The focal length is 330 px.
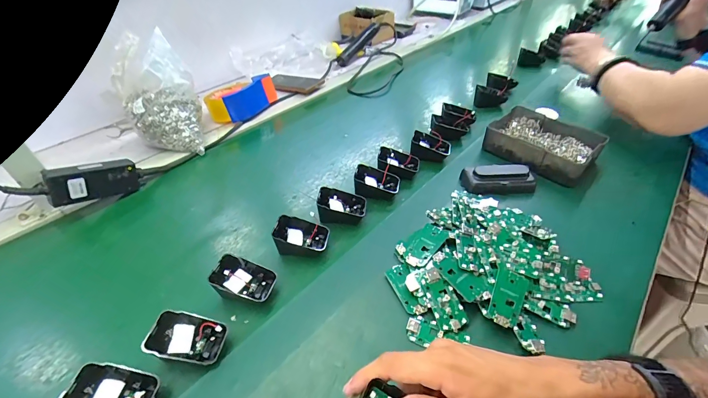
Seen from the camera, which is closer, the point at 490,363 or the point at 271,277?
the point at 490,363

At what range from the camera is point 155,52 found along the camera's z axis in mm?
537

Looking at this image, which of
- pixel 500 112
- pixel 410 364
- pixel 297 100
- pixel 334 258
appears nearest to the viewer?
pixel 410 364

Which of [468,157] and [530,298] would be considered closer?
[530,298]

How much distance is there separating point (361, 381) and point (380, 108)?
2.354ft

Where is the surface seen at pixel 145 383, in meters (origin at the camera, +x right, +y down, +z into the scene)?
(-0.196, 0.173, 0.311)

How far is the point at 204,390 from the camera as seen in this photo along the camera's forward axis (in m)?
0.31

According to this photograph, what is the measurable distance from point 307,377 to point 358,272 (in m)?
0.14

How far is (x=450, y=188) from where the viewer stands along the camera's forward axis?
0.52 m

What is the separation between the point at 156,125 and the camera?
1.985 feet

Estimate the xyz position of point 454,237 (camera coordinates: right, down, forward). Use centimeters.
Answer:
(12.3, 4.7, 40.7)

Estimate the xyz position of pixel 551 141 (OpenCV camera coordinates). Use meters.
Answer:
(0.352, -0.103, 0.589)

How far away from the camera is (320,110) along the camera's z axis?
2.740 ft

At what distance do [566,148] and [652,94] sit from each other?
0.18m

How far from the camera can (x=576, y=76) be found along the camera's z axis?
789 mm

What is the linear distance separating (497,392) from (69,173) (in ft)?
1.96

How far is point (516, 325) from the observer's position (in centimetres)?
33.6

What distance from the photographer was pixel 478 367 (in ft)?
0.76

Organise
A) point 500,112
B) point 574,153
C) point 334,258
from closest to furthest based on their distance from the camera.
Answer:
1. point 334,258
2. point 574,153
3. point 500,112

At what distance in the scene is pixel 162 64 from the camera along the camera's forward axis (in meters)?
0.55

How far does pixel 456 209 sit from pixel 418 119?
1.512 ft

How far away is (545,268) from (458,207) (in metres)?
0.13

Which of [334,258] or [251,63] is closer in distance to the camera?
[334,258]
